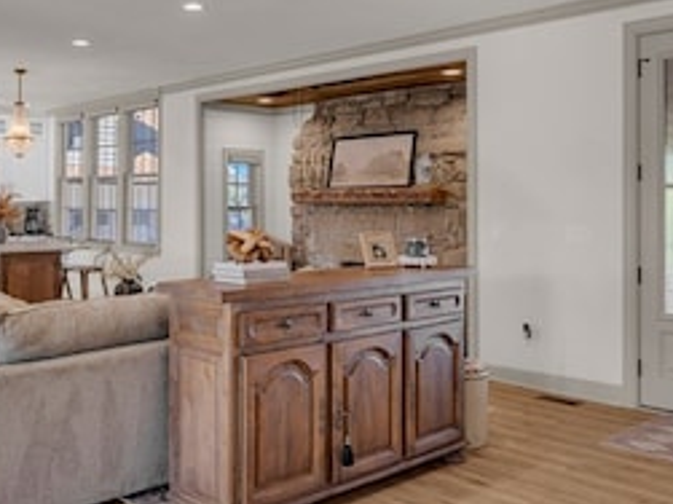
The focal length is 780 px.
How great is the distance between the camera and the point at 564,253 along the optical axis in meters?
5.48

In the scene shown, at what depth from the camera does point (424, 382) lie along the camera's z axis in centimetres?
387

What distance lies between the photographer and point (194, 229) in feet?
27.5

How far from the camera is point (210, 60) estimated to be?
7.11 meters

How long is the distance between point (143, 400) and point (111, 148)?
699 cm

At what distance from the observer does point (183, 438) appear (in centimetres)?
319

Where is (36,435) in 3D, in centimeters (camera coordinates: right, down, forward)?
(-118, 71, 297)

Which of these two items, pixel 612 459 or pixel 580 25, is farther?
pixel 580 25

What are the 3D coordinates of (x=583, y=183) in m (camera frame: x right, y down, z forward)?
(1.57, -0.47, 5.36)

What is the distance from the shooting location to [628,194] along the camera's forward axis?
515cm

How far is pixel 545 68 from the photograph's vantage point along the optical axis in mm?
5470

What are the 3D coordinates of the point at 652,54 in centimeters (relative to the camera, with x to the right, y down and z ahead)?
(191, -123, 503)

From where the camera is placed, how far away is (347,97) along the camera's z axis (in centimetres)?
841

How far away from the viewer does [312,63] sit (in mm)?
6942

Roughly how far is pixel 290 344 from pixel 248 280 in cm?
31

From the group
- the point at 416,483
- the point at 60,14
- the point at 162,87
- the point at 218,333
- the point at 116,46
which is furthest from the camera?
the point at 162,87

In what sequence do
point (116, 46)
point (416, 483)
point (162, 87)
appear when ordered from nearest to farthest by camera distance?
point (416, 483) → point (116, 46) → point (162, 87)

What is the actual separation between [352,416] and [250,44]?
391 centimetres

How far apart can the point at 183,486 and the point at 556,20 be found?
393 centimetres

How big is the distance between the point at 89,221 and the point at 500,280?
19.7 feet

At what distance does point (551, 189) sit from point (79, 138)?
6801mm

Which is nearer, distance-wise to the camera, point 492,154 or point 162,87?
point 492,154
